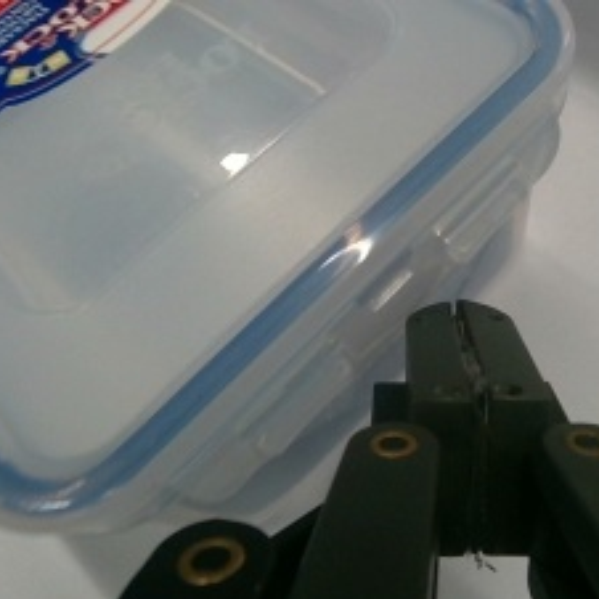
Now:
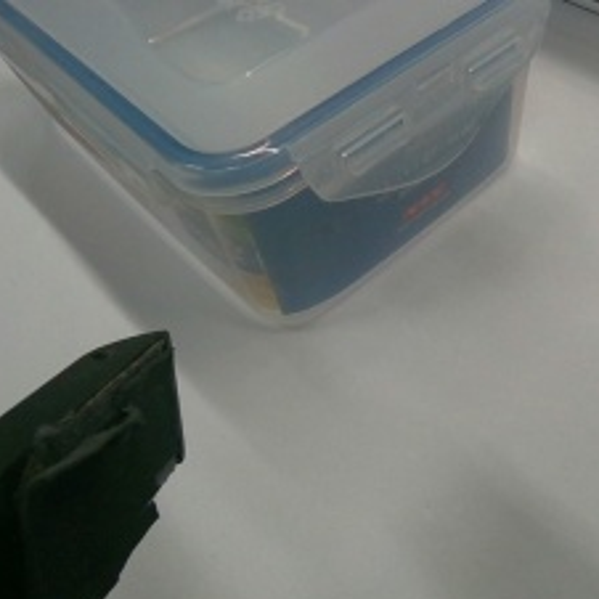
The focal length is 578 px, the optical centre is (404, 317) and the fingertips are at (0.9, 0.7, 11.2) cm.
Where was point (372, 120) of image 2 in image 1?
[294, 368]
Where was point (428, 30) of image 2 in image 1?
[373, 195]
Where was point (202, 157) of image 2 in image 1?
[21, 483]
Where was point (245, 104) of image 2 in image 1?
[89, 361]
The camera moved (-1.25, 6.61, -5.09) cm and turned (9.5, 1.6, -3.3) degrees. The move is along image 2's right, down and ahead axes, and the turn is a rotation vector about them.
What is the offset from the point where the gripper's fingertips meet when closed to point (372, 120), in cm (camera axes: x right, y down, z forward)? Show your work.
Same point in image 1: (294, 368)
Lens distortion: small
Corrected for the turn = (294, 368) rotated by (-9.5, -1.6, 3.3) degrees = (268, 460)
Parallax in y = 460 − 120 = 340 px
Pixels from centre = 460 − 317 = 143 px
Depth = (focal length × move down − pixels from centre × move ahead) ÷ parallax = (578 × 6.61 − 143 × (-5.09)) ÷ 340 = (3820.58 − (-727.87)) ÷ 340 = 4548.45 ÷ 340 = 13.4 cm
Right of the camera = (x − centre x) × depth ÷ focal length = (372 − 404) × 13.4 ÷ 578 = -0.7 cm
Down from the camera = (y − centre y) × depth ÷ focal length = (120 − 317) × 13.4 ÷ 578 = -4.6 cm
From the fingertips = (right, down, depth) − fingertips = (-0.7, -4.6, 13.4) − (0.9, 0.7, 11.2) = (-1.6, -5.3, 2.2) cm
Would the fingertips close on that exact spot? no
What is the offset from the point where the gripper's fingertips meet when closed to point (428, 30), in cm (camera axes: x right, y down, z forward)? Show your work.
Same point in image 1: (373, 195)
Lens distortion: small
Corrected for the turn = (373, 195) rotated by (-9.5, -1.6, 3.3) degrees = (362, 290)
Parallax in y = 290 − 30 = 260 px
Pixels from centre = 290 − 317 = -27 px
Depth = (focal length × move down − pixels from centre × move ahead) ÷ parallax = (578 × 6.61 − (-27) × (-5.09)) ÷ 260 = (3820.58 − 137.43) ÷ 260 = 3683.15 ÷ 260 = 14.2 cm
Right of the camera = (x − centre x) × depth ÷ focal length = (428 − 404) × 14.2 ÷ 578 = 0.6 cm
Down from the camera = (y − centre y) × depth ÷ focal length = (30 − 317) × 14.2 ÷ 578 = -7.1 cm
From the fingertips = (right, down, depth) − fingertips = (0.6, -7.1, 14.2) − (0.9, 0.7, 11.2) = (-0.3, -7.8, 3.0) cm
Would the fingertips close on that exact spot? no
